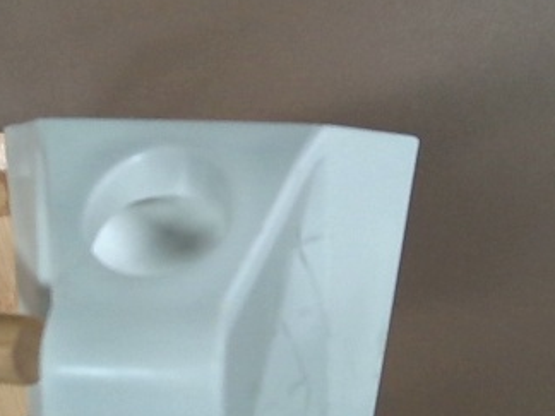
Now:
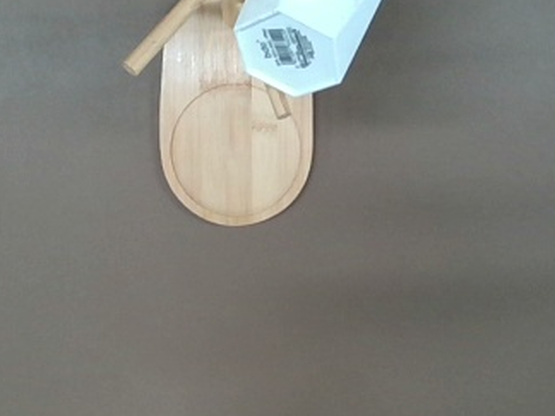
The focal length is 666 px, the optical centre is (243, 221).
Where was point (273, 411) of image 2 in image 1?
out of view
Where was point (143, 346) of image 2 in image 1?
out of view
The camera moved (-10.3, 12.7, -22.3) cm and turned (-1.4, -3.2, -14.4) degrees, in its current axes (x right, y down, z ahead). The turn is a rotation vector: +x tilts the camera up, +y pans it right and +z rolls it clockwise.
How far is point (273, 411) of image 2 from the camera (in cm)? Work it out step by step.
Match in image 1: out of view, so can't triangulate
Estimated depth: about 65.1 cm
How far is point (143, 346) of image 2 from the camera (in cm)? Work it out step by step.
Match in image 1: out of view, so can't triangulate
Estimated depth: about 64.0 cm
